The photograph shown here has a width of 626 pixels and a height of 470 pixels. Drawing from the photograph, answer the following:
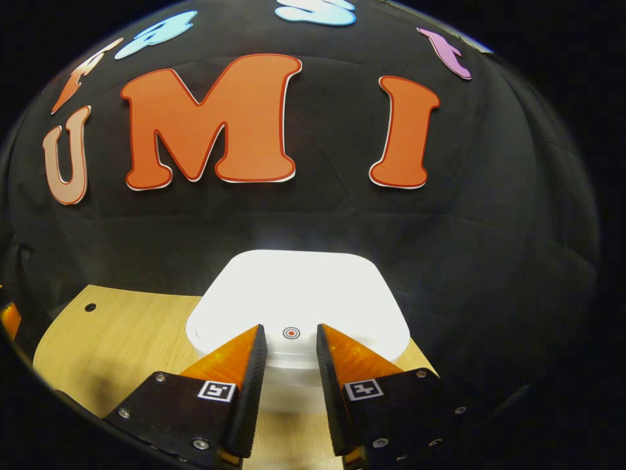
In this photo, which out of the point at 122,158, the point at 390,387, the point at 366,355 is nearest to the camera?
the point at 390,387

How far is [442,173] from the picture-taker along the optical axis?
427 mm

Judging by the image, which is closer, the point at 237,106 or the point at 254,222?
the point at 237,106

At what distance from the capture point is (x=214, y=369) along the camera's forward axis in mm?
75

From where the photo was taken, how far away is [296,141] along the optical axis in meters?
0.341

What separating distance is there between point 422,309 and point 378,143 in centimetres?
59.3

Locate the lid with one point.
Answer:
[296,291]

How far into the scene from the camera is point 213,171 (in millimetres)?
336

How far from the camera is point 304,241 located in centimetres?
47.0

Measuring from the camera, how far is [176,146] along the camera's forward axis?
0.285 meters

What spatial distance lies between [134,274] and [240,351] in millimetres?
602

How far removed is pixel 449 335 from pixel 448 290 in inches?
8.78

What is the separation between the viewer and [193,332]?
5.49 inches

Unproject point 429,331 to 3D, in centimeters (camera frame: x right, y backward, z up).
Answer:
(43.8, -60.0, -38.4)

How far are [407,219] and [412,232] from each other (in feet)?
0.179

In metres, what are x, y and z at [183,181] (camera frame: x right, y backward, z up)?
(-0.242, -0.331, 0.120)

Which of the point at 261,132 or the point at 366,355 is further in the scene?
the point at 261,132

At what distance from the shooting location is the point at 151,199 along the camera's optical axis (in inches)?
13.11
